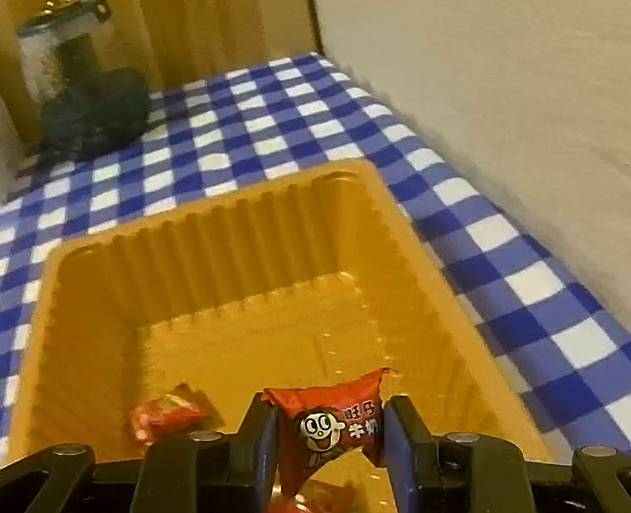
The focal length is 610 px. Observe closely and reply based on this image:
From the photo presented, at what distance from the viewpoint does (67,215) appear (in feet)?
1.811

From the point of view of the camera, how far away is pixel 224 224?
38.3cm

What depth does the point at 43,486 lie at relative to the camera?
7.6 cm

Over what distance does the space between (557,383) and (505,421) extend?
10.1 centimetres

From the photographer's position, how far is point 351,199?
1.247 ft

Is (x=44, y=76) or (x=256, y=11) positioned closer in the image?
(x=44, y=76)

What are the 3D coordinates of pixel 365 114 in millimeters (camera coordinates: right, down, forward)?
(47, -136, 583)

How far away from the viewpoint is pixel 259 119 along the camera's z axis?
0.626 metres

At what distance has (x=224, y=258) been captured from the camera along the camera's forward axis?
390 mm

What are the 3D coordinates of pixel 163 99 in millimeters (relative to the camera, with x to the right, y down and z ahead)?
(-186, -192, 730)

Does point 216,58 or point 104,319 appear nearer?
point 104,319

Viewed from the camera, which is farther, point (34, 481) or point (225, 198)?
point (225, 198)

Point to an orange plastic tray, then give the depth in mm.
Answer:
(51, 286), 345 mm

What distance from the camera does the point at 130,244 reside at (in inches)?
14.85

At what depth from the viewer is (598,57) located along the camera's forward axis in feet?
0.886

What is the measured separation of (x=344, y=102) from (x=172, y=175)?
0.616ft

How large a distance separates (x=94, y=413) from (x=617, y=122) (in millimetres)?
308

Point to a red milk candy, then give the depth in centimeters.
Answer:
(327,421), 13.7 centimeters

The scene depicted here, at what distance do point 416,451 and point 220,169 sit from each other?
48.1 centimetres
